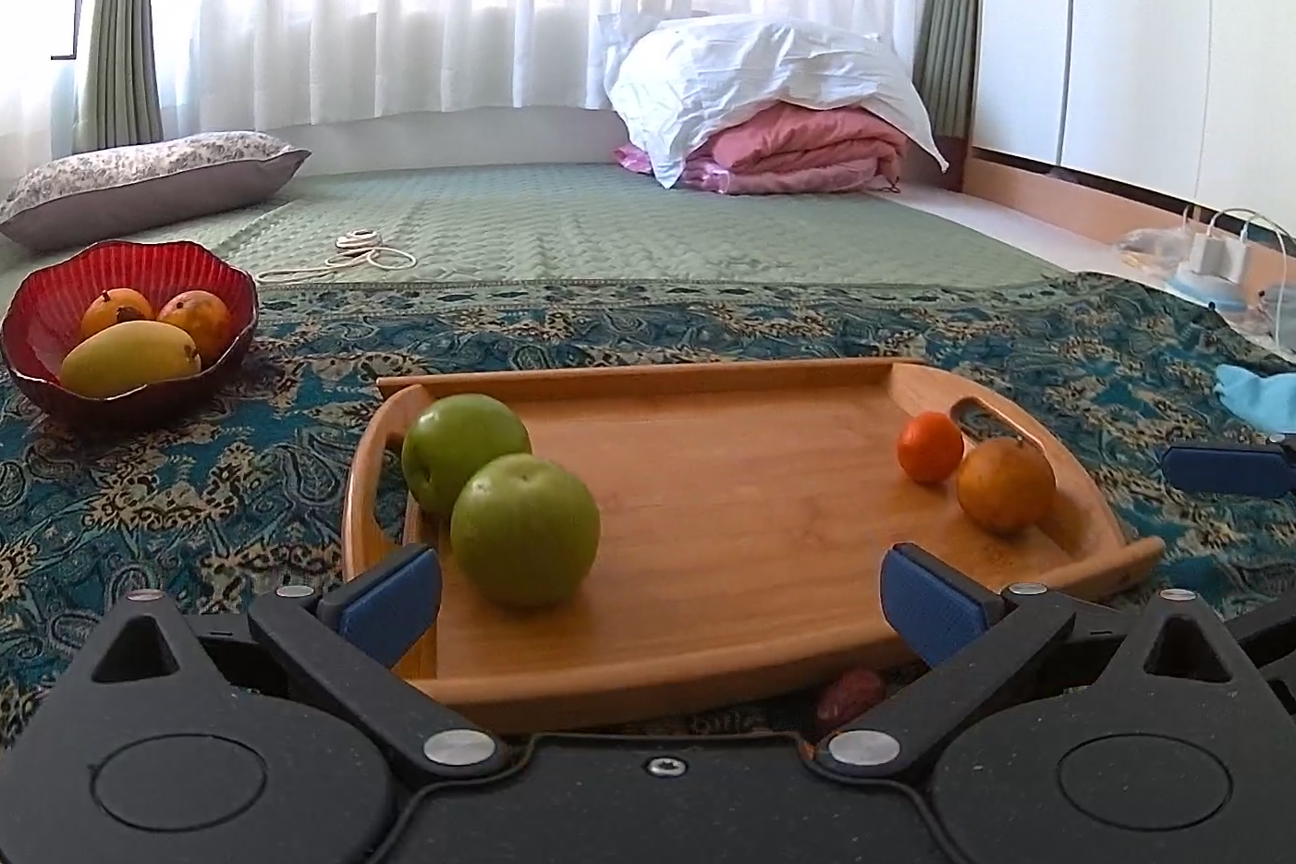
<question>Which way should the bright orange at (928, 451) slide to get farther from the centre of the photo, right or left?
(A) left (B) right</question>
<answer>B</answer>
<question>If the green apple at (522, 530) had been mistakenly moved to exactly where the bright orange at (928, 451) is, which way would it need to go back in the image, right or left?
(A) left (B) right</question>
<answer>A</answer>
<question>On which side should I place a label so it stays clear of the red bowl at (189, 267), left or right?
(A) right (B) left</question>
<answer>A</answer>
